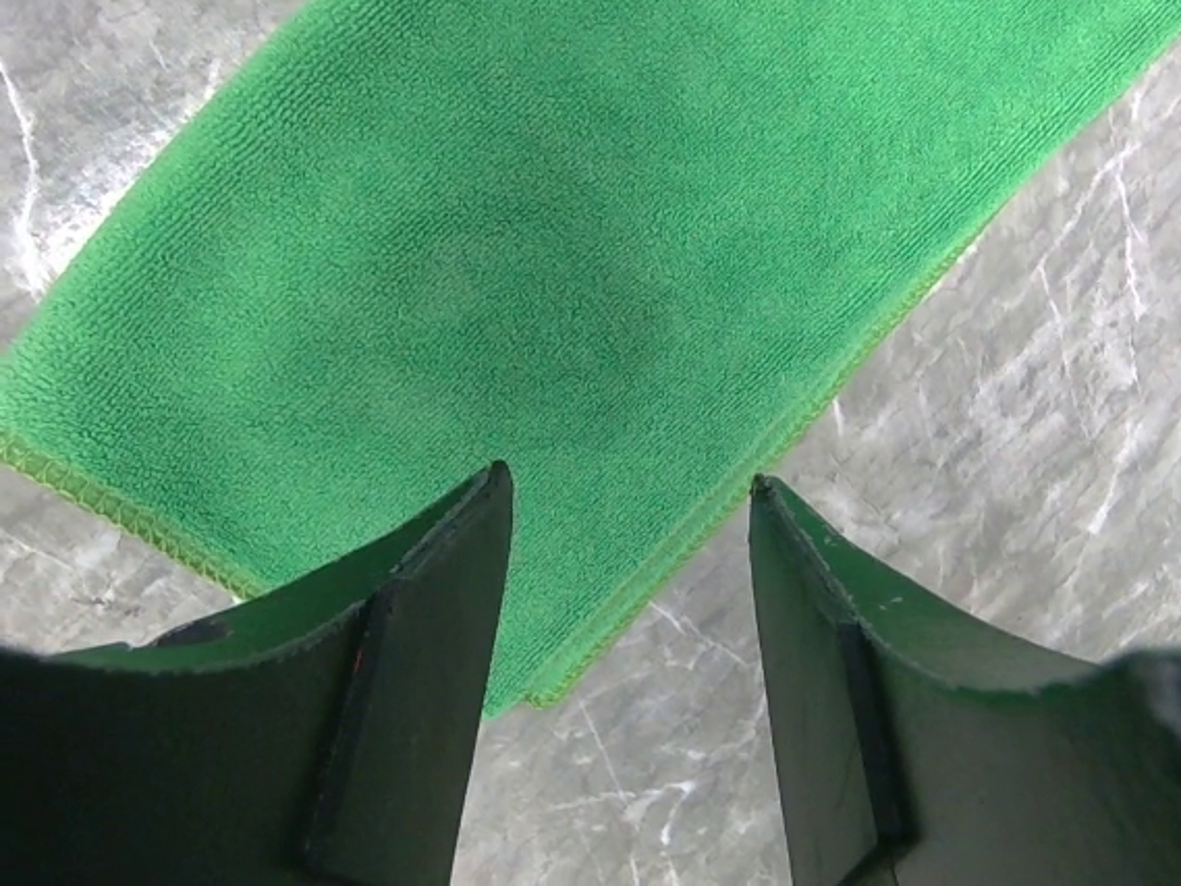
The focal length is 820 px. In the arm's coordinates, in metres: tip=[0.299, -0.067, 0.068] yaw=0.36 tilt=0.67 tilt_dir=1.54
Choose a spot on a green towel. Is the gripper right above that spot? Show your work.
Green towel: at (578, 189)
Going straight down, the gripper lands at: (578, 413)
Offset right in the image ≈ 0.001 m
Offset up in the image ≈ 0.052 m
Image right, in the arm's axes = (cos(yaw), sin(yaw)) = (cos(0.36), sin(0.36)) = (0.936, 0.352)
Image up, in the arm's axes = (-sin(yaw), cos(yaw)) = (-0.352, 0.936)
Move = offset right × image right + offset up × image up = 0.001 × (0.936, 0.352) + 0.052 × (-0.352, 0.936) = (-0.017, 0.049) m
Target = tip + move = (0.299, -0.067) + (-0.017, 0.049) = (0.282, -0.018) m
Distance to move = √((-0.017)² + 0.049²) = 0.052 m
Lined up (within 0.02 m)? 0.052 ≥ 0.02, so no
